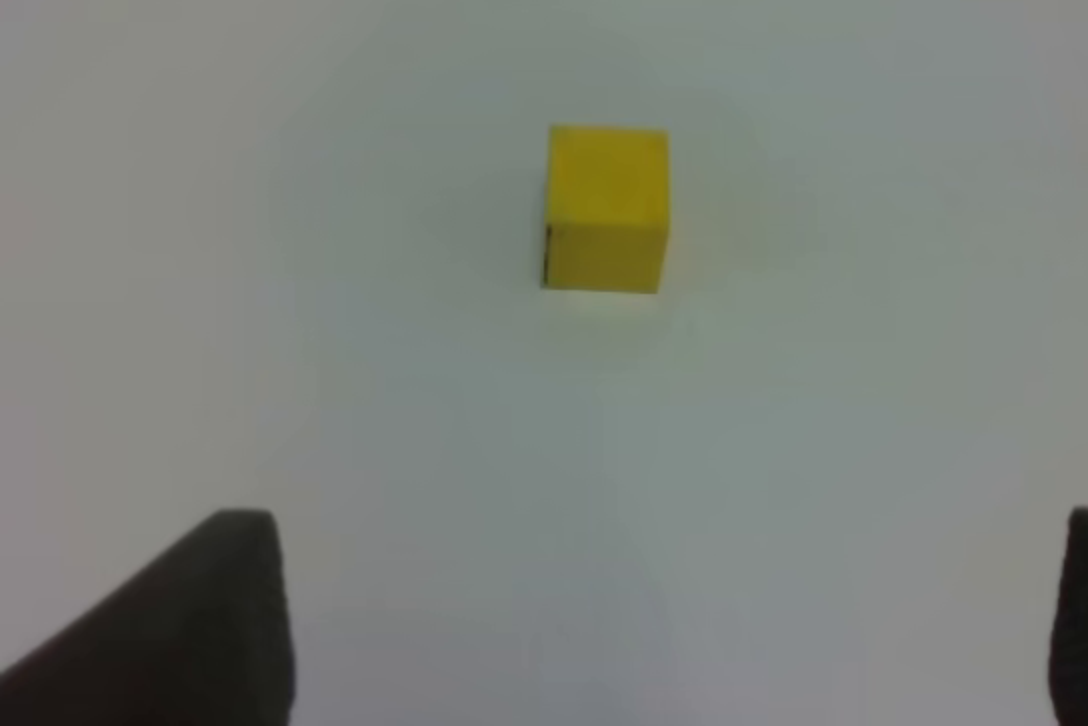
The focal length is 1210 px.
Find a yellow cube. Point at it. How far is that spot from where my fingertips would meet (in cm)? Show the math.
Where the fingertips would meet: pixel (684, 549), depth ≈ 12.4 cm
Yellow cube: pixel (605, 209), depth ≈ 37.4 cm
Ahead = object depth - fingertip depth = 37.4 - 12.4 = 25.0 cm
Right of the fingertips ≈ -1.8 cm
Down from the fingertips ≈ -4.4 cm
Distance = √(ahead² + right² + down²) = √(25.0² + (-1.8)² + (-4.4)²) = 25.4 cm
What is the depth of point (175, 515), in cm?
35.2
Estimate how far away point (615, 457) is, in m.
0.375
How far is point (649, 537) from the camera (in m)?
0.362
